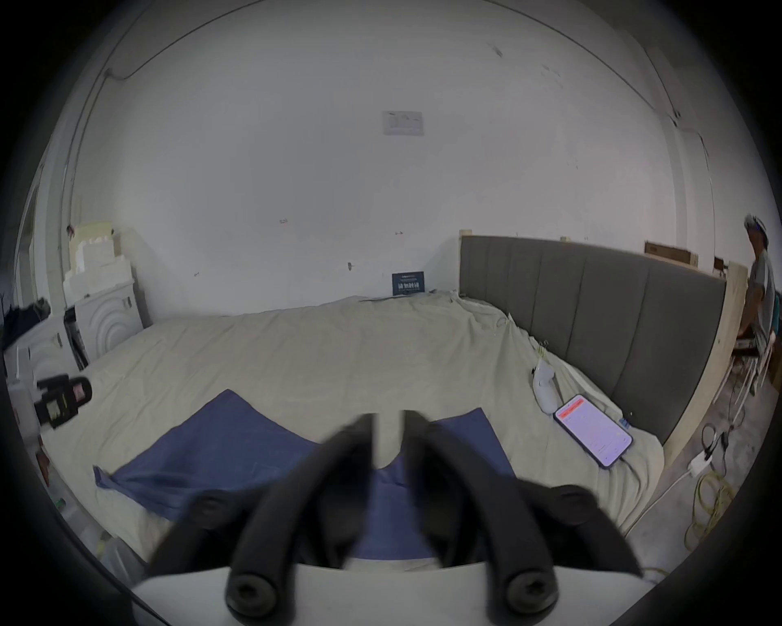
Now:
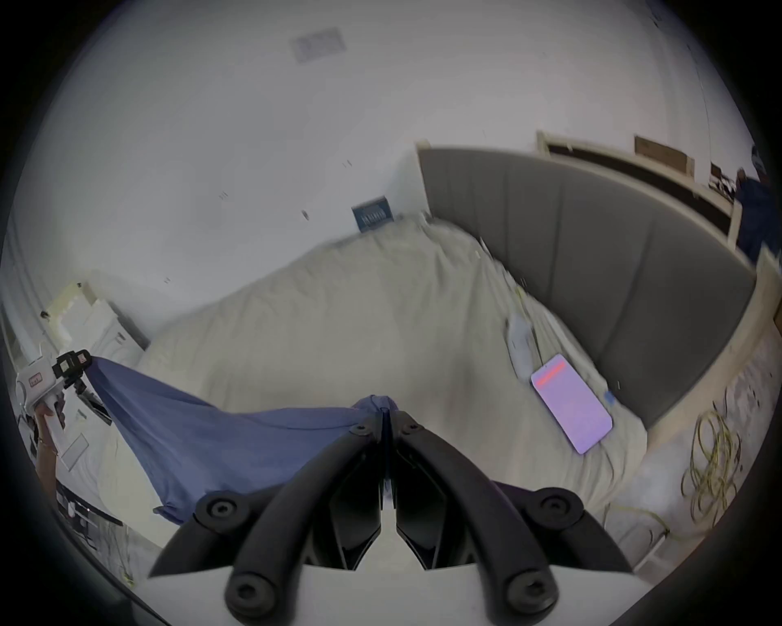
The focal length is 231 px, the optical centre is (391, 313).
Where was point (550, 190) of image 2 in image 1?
[573, 262]
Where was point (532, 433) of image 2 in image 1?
[560, 455]
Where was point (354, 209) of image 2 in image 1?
[394, 274]
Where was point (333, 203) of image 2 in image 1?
[377, 264]
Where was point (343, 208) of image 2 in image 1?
[384, 271]
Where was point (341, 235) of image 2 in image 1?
[376, 296]
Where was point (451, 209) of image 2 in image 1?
[483, 289]
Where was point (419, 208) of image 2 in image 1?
[451, 288]
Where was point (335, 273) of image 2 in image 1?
[370, 320]
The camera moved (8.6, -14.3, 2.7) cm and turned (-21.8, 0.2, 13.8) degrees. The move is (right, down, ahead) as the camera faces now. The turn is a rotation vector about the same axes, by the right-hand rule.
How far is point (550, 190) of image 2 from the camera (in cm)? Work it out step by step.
Same point in image 1: (573, 262)
Lens distortion: too large to triangulate
Estimated depth ≈ 29.6 cm
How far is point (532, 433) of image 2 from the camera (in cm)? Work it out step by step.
Same point in image 1: (560, 455)
Lens distortion: too large to triangulate
Estimated depth ≈ 29.3 cm
